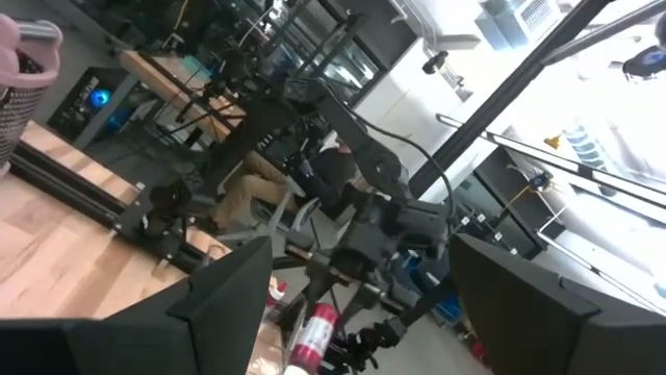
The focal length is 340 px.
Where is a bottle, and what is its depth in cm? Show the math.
Pixel: (313, 340)
Endpoints: (299, 335), (327, 347)
Size in pixels = √((327 − 299)² + (347 − 335)²) = 30 px
Real size ≈ 3.4 cm
Distance = focal length × real size / size in pixels = 340 × 3.4 / 30 = 38.5 cm
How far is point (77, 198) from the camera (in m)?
0.61
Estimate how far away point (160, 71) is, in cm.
183.6
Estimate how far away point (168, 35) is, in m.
4.04
